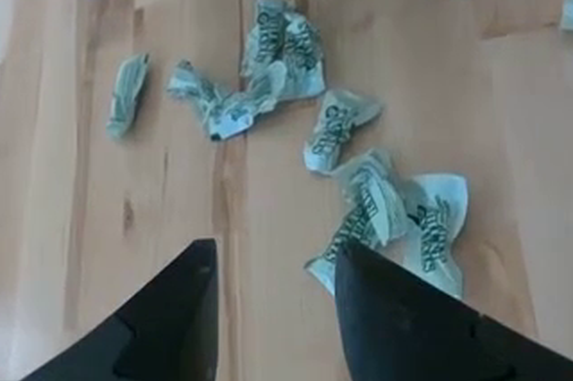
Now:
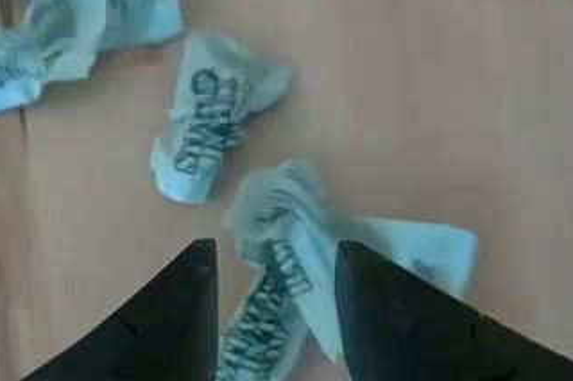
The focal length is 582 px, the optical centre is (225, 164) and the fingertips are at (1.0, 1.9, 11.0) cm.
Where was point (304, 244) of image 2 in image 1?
[375, 187]
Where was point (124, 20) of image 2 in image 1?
[295, 85]
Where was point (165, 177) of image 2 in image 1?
[308, 158]
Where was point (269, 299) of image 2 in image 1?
[358, 220]
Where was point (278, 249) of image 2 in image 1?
[363, 193]
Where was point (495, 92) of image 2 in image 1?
[496, 107]
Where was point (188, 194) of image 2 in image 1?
[319, 165]
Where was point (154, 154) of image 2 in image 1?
[305, 149]
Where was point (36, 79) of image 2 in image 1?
[251, 114]
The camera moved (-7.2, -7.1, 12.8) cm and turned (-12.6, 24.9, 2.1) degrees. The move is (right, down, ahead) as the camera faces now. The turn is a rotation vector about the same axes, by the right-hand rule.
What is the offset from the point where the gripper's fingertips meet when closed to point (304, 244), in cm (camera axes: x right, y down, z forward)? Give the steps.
Same point in image 1: (375, 187)
Lens distortion: small
Corrected for the turn = (375, 187) rotated by (12.6, -24.9, -2.1) degrees = (115, 56)
Parallax in x = 115 - 304 = -189 px
Pixels from centre = 115 - 225 = -110 px
Depth = (focal length * move right - pixels from centre * move ahead) / parallax = (582 * (-7.2) - (-110) * 12.8) / (-189) = (-4190.4 - (-1408)) / (-189) = -2782.4 / (-189) = 14.7 cm
Right of the camera = (x - centre x) * depth / focal length = (304 - 225) * 14.7 / 582 = 2.0 cm
Down from the camera = (y - centre y) * depth / focal length = (244 - 164) * 14.7 / 582 = 2.0 cm
Offset = (right, down, depth) - fingertips = (2.0, 2.0, 14.7) - (1.0, 1.9, 11.0) = (1.0, 0.1, 3.7) cm
Between the fingers? no
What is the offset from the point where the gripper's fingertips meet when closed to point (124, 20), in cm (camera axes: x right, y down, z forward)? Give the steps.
Same point in image 1: (295, 85)
Lens distortion: small
Corrected for the turn = (295, 85) rotated by (12.6, -24.9, -2.1) degrees = (25, -59)
Parallax in x = 25 - 124 = -99 px
Pixels from centre = 25 - 225 = -200 px
Depth = (focal length * move right - pixels from centre * move ahead) / parallax = (582 * (-7.2) - (-200) * 12.8) / (-99) = (-4190.4 - (-2560)) / (-99) = -1630.4 / (-99) = 16.5 cm
Right of the camera = (x - centre x) * depth / focal length = (124 - 225) * 16.5 / 582 = -2.9 cm
Down from the camera = (y - centre y) * depth / focal length = (20 - 164) * 16.5 / 582 = -4.1 cm
Offset = (right, down, depth) - fingertips = (-2.9, -4.1, 16.5) - (1.0, 1.9, 11.0) = (-3.9, -6.0, 5.5) cm
Between the fingers? no
